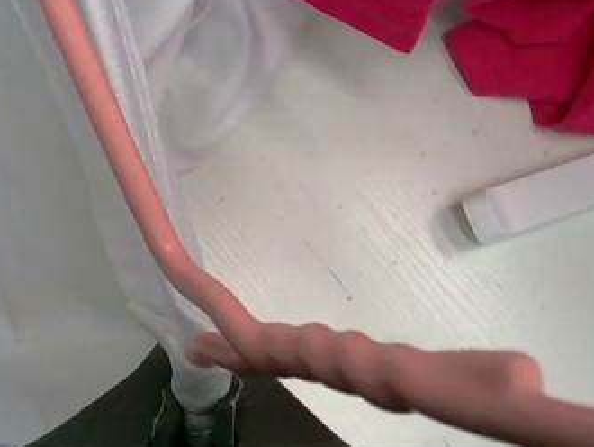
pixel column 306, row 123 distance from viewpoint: 41.3 cm.
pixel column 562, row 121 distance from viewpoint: 44.1 cm.
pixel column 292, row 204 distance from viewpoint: 40.2 cm.
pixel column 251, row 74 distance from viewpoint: 40.3 cm.
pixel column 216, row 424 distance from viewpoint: 8.9 cm.
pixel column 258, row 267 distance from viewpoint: 38.9 cm.
